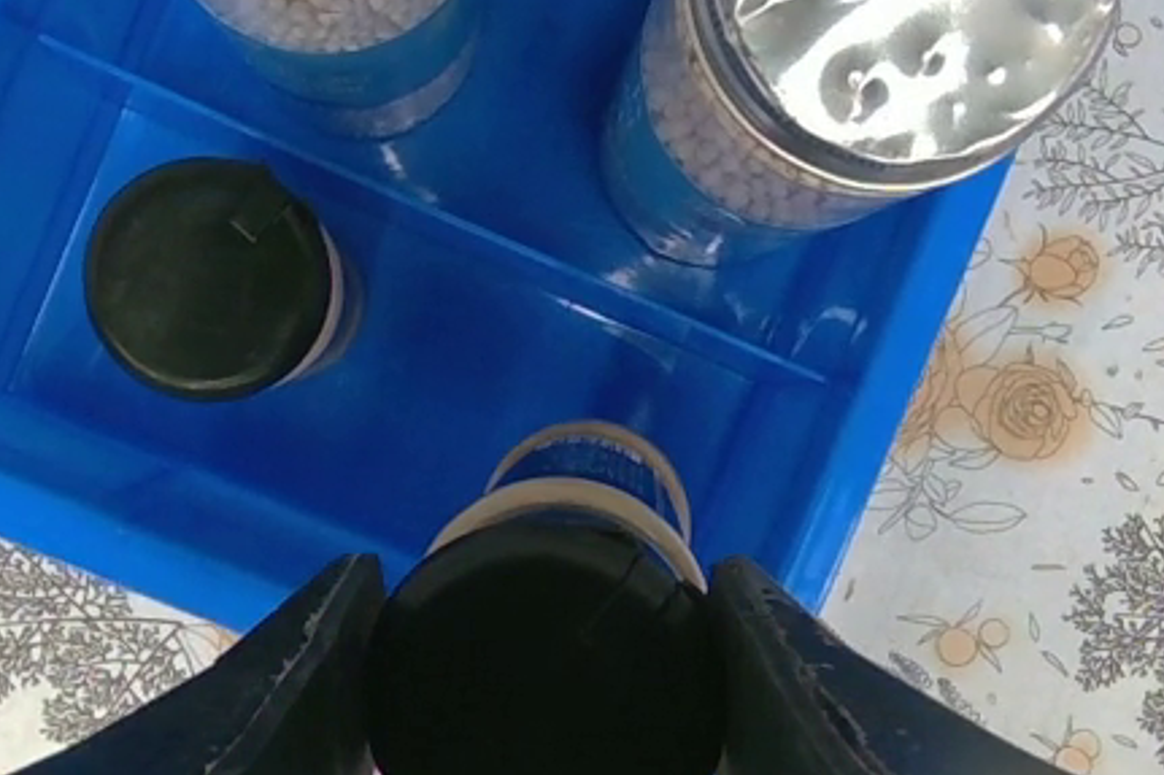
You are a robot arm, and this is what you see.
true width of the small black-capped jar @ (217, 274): 4.0cm
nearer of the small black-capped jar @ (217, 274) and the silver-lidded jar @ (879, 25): the silver-lidded jar
